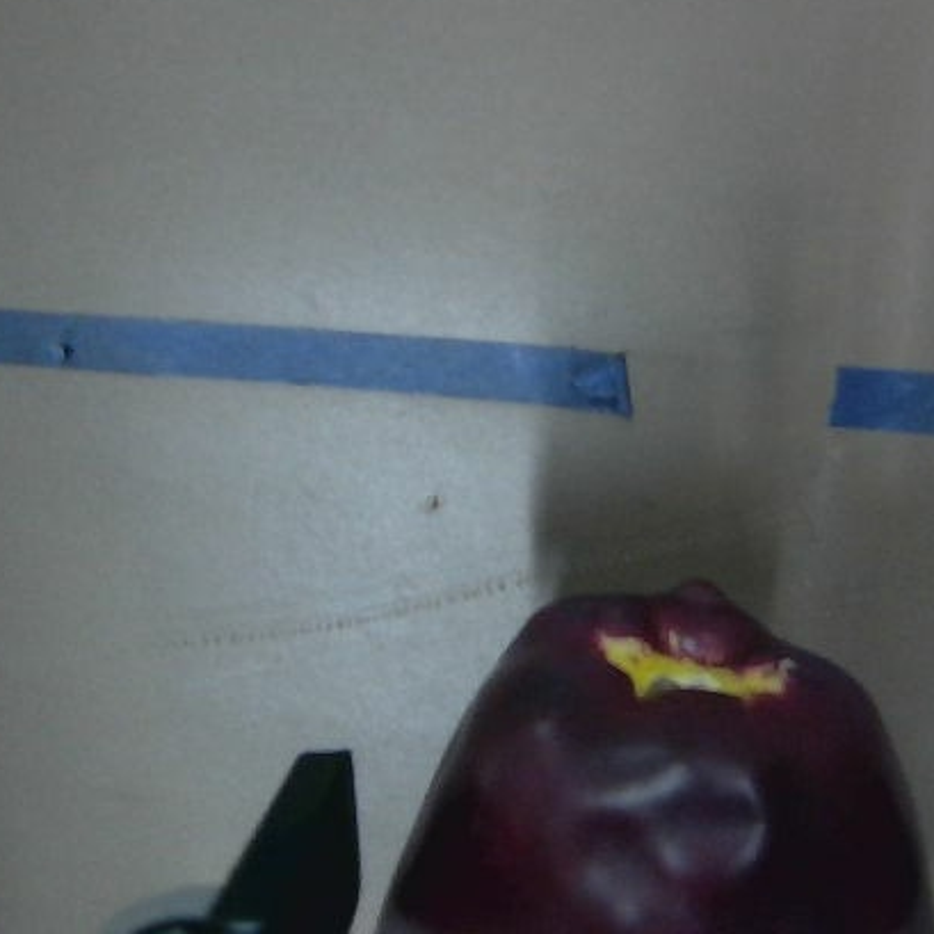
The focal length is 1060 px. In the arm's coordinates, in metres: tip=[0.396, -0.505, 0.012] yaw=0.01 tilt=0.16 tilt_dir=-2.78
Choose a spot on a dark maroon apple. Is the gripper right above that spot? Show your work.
Dark maroon apple: at (658, 768)
Going straight down, the gripper lands at: (672, 768)
Error right in the image ≈ 0.001 m
Error up in the image ≈ 0.016 m
Image right, in the arm's axes = (cos(yaw), sin(yaw)) = (cos(0.01), sin(0.01)) = (1.000, 0.010)
Image up, in the arm's axes = (-sin(yaw), cos(yaw)) = (-0.010, 1.000)
Move = error right · image right + error up · image up = 0.001 · (1.000, 0.010) + 0.016 · (-0.010, 1.000) = (0.001, 0.016) m
Target = tip + move = (0.396, -0.505) + (0.001, 0.016) = (0.397, -0.489) m
Length of the move = √(0.001² + 0.016²) = 0.016 m
Lined up (within 0.02 m)? 0.016 < 0.02, so yes
